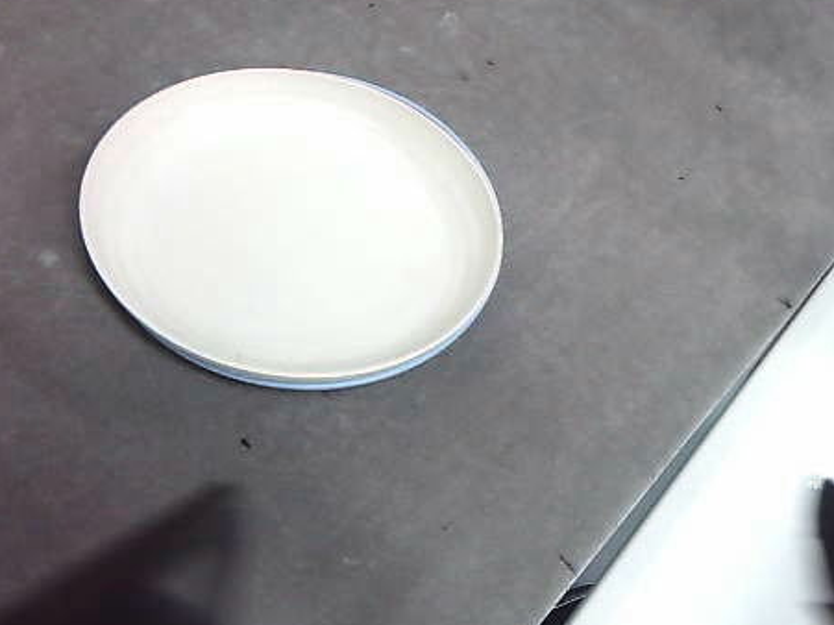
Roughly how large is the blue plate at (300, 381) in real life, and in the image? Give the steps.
Real size ~ 21.1 cm
Edges: (80, 229), (502, 229)
Apparent size = 502 - 80 = 422 px
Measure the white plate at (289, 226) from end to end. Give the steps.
Real size ~ 21.1 cm
Edges: (80, 229), (502, 229)
Apparent size = 502 - 80 = 422 px
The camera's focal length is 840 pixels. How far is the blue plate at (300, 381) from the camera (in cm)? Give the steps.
Depth = focal length * real size / apparent size = 840 * 21.1 / 422 = 42.0 cm
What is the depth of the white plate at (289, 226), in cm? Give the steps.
Depth = focal length * real size / apparent size = 840 * 21.1 / 422 = 42.0 cm
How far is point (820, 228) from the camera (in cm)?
55.4
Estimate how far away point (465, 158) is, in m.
0.492
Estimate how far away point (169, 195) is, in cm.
43.6
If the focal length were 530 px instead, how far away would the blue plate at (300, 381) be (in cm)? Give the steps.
Depth = focal length * real size / apparent size = 530 * 21.1 / 422 = 26.5 cm
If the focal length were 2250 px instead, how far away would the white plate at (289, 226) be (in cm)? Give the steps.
Depth = focal length * real size / apparent size = 2250 * 21.1 / 422 = 112.5 cm
